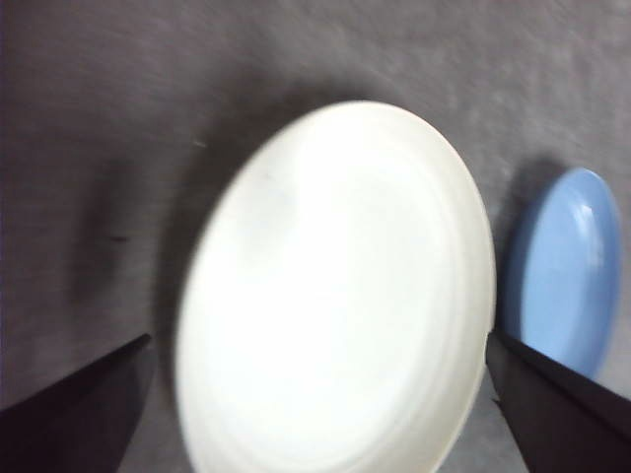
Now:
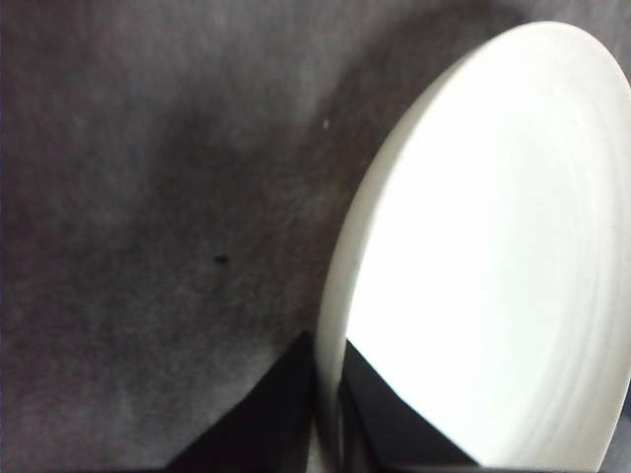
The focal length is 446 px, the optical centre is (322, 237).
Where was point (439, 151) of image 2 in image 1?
[295, 163]
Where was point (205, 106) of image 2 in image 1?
[101, 125]
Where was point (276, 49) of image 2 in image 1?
[157, 88]
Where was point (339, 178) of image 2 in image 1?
[215, 182]
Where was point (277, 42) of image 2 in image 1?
[158, 83]
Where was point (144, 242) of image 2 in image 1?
[52, 220]
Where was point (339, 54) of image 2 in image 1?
[209, 93]
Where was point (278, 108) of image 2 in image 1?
[161, 129]
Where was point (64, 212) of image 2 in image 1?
out of view
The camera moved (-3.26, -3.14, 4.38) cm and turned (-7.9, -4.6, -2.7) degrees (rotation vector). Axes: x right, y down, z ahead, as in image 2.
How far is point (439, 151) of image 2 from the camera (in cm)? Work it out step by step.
In image 1: (295, 163)
Lens distortion: small
Corrected for the turn = (295, 163) rotated by (7.9, 4.6, 2.7) degrees = (336, 98)
Disparity in x = 336 − 439 = -103 px
Pixels from centre = 336 − 322 = 14 px
Depth = (focal length × move right − pixels from centre × move ahead) / disparity = (446 × (-3.26) − 14 × 4.38) / (-103) = (-1453.96 − 61.32) / (-103) = -1515.28 / (-103) = 14.7 cm
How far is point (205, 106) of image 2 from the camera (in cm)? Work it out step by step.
In image 1: (101, 125)
Lens distortion: small
Corrected for the turn = (101, 125) rotated by (7.9, 4.6, 2.7) degrees = (142, 52)
Disparity in x = 142 − 205 = -63 px
Pixels from centre = 142 − 322 = -180 px
Depth = (focal length × move right − pixels from centre × move ahead) / disparity = (446 × (-3.26) − (-180) × 4.38) / (-63) = (-1453.96 − (-788.4)) / (-63) = -665.56 / (-63) = 10.6 cm
